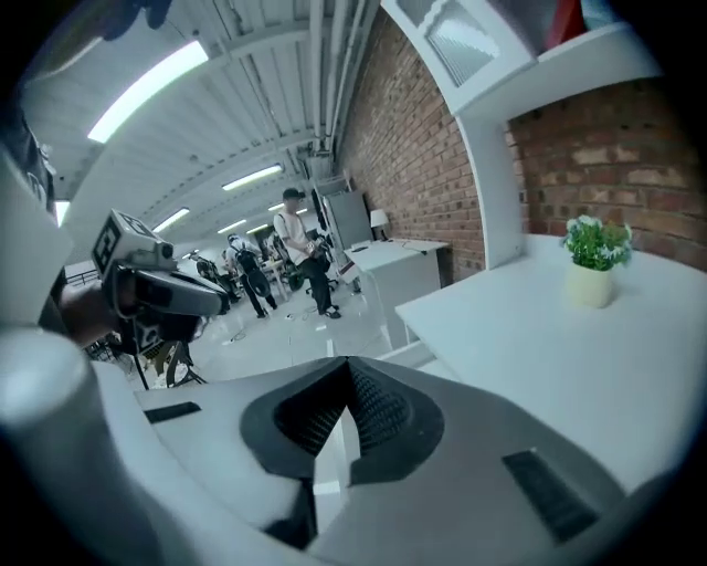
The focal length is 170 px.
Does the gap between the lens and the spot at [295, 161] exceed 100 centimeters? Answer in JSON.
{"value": true}
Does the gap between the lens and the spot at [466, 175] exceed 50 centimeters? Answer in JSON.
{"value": true}
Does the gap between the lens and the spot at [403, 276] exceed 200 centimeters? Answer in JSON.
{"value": false}
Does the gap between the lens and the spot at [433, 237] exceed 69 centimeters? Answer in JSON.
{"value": true}
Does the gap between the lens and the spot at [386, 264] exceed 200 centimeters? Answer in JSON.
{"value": false}
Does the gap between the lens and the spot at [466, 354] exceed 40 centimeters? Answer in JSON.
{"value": false}
